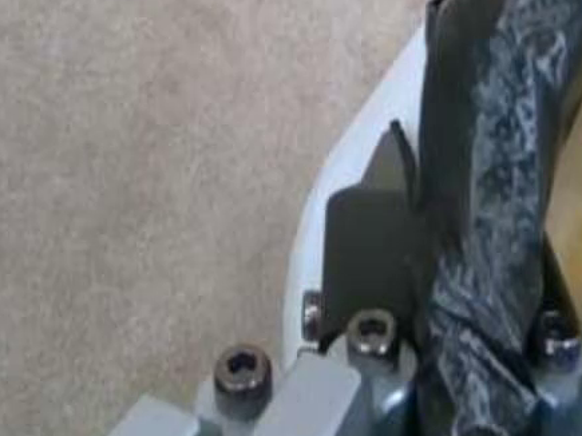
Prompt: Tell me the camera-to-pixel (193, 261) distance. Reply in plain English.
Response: I'd say 46.1 centimeters.

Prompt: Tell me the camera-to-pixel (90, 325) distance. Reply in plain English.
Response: Estimated at 43.3 centimeters.

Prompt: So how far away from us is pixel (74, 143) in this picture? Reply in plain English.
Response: Estimated at 43.6 centimeters.

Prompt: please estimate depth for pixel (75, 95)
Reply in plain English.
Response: 43.9 centimeters or so.

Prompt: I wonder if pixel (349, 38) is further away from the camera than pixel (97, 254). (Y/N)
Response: Y.

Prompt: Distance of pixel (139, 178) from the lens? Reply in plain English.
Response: It's about 45.1 centimeters away.

